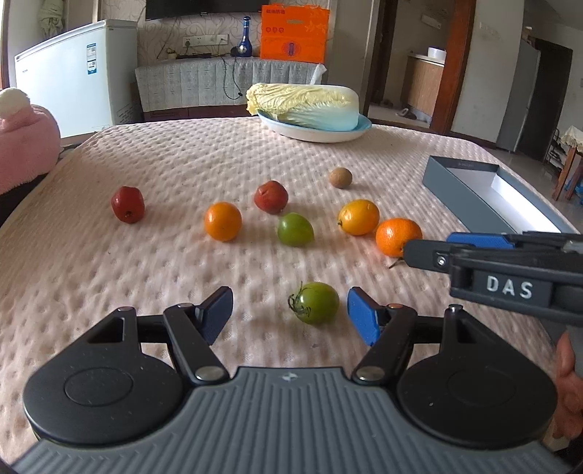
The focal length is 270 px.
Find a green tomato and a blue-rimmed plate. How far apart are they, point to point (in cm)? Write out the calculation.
Green tomato: pixel (314, 303), depth: about 15.4 cm
Blue-rimmed plate: pixel (296, 132), depth: about 38.9 cm
Difference across the image: about 18.6 cm
Depth difference = 38.9 - 15.4 = 23.5 cm
Total distance = sqrt(difference across the image^2 + depth difference^2) = sqrt(18.6^2 + 23.5^2) = 30.0 cm
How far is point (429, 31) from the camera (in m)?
2.565
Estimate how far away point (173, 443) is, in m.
0.035
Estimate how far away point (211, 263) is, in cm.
20.0
